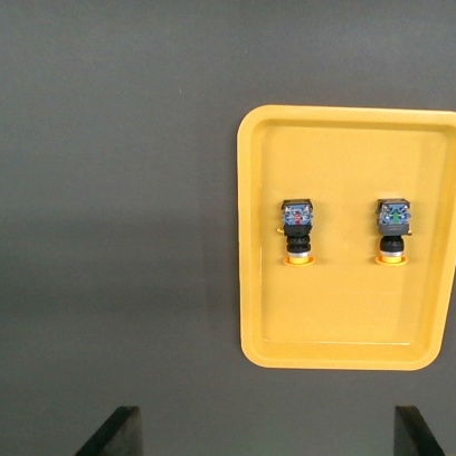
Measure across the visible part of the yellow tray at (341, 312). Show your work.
True size ≈ 33.0 cm
Edge pixels: (351, 368), (358, 108)
Apparent size = √((358 - 351)² + (368 - 108)²) = 260 px
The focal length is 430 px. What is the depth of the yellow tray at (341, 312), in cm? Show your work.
Distance = focal length × true size / apparent size = 430 × 33.0 / 260 = 54.6 cm
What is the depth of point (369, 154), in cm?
50.5
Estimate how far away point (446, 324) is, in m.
0.590
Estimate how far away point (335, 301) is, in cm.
57.6
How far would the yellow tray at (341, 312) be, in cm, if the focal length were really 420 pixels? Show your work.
Distance = focal length × true size / apparent size = 420 × 33.0 / 260 = 53.3 cm
